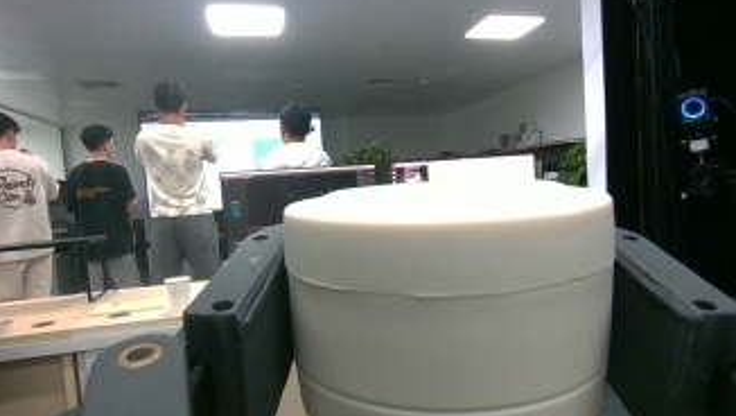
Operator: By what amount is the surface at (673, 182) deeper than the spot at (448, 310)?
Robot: Approximately 1.07 m
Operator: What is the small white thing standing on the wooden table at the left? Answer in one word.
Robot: Cup
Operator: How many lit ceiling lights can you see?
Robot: Two lights
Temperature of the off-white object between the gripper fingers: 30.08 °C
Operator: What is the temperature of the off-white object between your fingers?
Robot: 30.08 °C
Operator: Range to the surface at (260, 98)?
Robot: Approximately 5.61 m
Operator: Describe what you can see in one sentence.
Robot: A large, off-white rounded object is between my dark gripper fingers, with several people standing near a bright screen in a room behind it.
